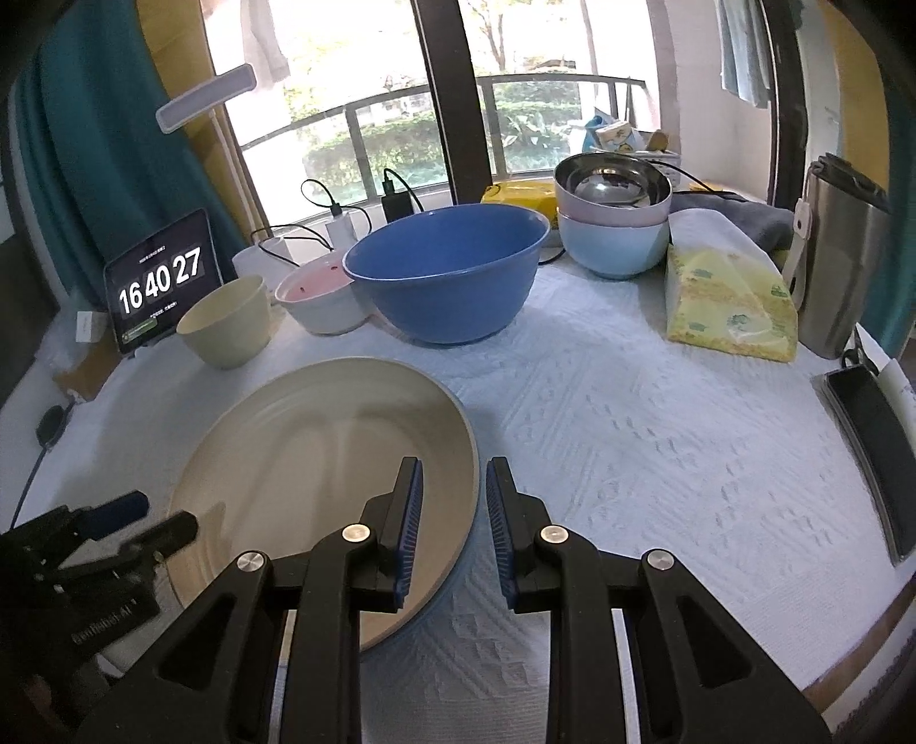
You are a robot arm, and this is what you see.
Loading items starting from the right side of the image, is the black tablet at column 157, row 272 loaded before or after the yellow tissue pack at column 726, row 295?

after

After a vertical flip (top swapped with bottom), which half of the image would the black tablet be in, left or right?

left

Suppose the yellow tissue pack gets flicked horizontally so it leaves the picture as soon as possible. Does it go left or right?

right

Bucketing x into two bins where bin 0 is the left half, which does the part of the pale cream round plate at column 287, row 469 fall in, column 1 or column 0?

column 0

